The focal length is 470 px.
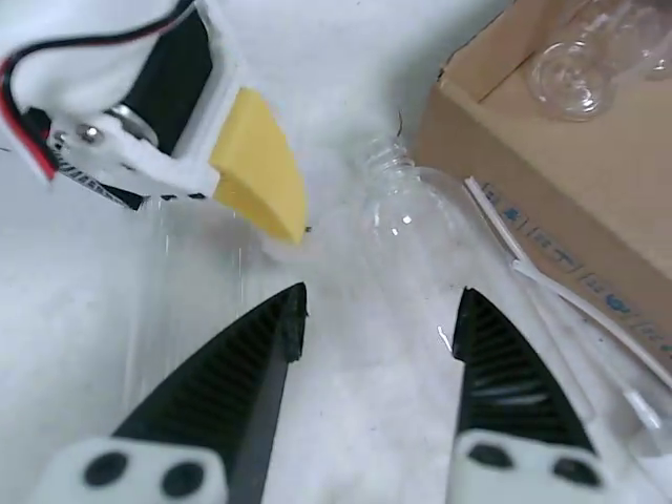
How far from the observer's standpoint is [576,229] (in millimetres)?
148

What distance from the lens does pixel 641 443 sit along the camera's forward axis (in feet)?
0.54

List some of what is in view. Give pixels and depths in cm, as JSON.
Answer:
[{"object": "box wall", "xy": [546, 179], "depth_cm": 14.3}, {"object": "thin white tube", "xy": [544, 280], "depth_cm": 17.6}]

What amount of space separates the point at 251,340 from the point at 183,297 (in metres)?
0.08

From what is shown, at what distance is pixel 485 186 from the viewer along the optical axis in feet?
0.56

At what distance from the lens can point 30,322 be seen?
0.18m

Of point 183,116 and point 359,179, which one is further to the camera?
point 359,179

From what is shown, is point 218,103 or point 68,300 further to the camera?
point 68,300

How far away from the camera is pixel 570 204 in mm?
142

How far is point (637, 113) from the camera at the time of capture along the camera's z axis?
0.707 ft

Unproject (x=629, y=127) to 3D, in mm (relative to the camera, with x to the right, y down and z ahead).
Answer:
(127, -56, 213)

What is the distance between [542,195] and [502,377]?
7.4 centimetres

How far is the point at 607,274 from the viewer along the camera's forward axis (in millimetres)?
152

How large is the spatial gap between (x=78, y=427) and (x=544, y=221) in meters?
0.18

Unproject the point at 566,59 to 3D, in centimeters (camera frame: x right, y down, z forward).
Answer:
(10.0, -8.7, 21.4)

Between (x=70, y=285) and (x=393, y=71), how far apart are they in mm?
168

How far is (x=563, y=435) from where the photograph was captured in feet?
0.27

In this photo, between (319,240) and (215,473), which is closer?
(215,473)
